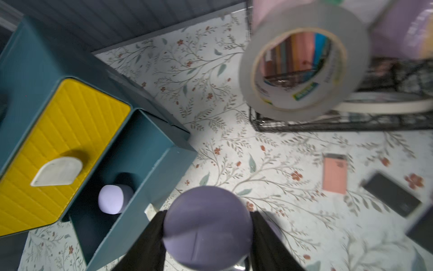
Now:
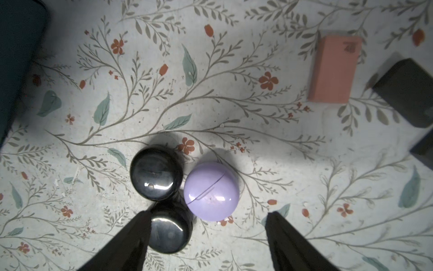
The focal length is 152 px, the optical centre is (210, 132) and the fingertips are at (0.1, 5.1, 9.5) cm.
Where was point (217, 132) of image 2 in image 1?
[267, 201]
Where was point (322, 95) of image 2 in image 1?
[330, 188]
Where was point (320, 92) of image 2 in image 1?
[328, 186]
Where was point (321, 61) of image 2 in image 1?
[325, 169]
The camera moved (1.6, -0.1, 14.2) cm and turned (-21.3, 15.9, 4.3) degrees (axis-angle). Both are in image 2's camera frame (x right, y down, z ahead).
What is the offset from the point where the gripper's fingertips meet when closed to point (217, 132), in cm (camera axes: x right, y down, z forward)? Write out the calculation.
Match in image 1: (267, 201)
Lens distortion: small
Without the rotation = (267, 201) rotated by (21.3, -15.9, -4.3) degrees = (222, 136)
Shift in x = 222 - 217 = 5 px, too small to triangulate
Estimated depth ≈ 14.0 cm
Right of the camera = (x - centre x) × depth / focal length = (217 - 210) × 14.0 / 152 = 0.6 cm
Down from the camera = (y - centre y) × depth / focal length = (132 - 132) × 14.0 / 152 = 0.0 cm
From the fingertips = (right, down, depth) - fingertips = (0.6, 0.0, 14.0) - (0.1, 5.1, 9.5) = (0.5, -5.1, 4.5) cm
Between the fingers? no
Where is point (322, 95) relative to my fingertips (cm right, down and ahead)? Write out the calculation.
Match in image 1: (330, 188)
Lens distortion: small
Without the rotation = (330, 188) rotated by (21.3, -15.9, -4.3) degrees = (270, 119)
Shift in x = 270 - 322 = -52 px
Pixels from centre = 270 - 210 = 60 px
Depth = (focal length × move right - pixels from centre × move ahead) / shift = (152 × 1.6 - 60 × 14.2) / (-52) = (243.2 - 852) / (-52) = -608.8 / (-52) = 11.7 cm
Right of the camera ≈ 8.7 cm
Down from the camera ≈ -2.7 cm
From the fingertips = (right, down, depth) - fingertips = (8.7, -2.7, 11.7) - (0.1, 5.1, 9.5) = (8.6, -7.8, 2.2) cm
Between the fingers? no
